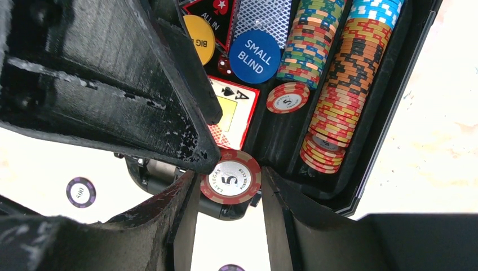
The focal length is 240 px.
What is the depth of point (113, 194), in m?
0.302
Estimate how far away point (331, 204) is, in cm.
22.7
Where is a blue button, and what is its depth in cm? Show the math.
Location: (254, 52)
Edges: (254, 30), (254, 83)
Apparent size = 83 - 30 = 53 px
Physical size ≈ 4.8 cm
Distance = focal length × physical size / apparent size = 240 × 4.8 / 53 = 21.7 cm
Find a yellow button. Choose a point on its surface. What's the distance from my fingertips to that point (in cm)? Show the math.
Where the fingertips would meet: at (232, 170), depth ≈ 14.9 cm
Yellow button: at (199, 29), depth ≈ 22.4 cm
Ahead = object depth - fingertip depth = 22.4 - 14.9 = 7.5 cm
Right of the fingertips ≈ -3.3 cm
Down from the fingertips ≈ -12.0 cm
Total distance = √(ahead² + right² + down²) = √(7.5² + (-3.3)² + (-12.0)²) = 14.5 cm
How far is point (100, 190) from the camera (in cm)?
30.4
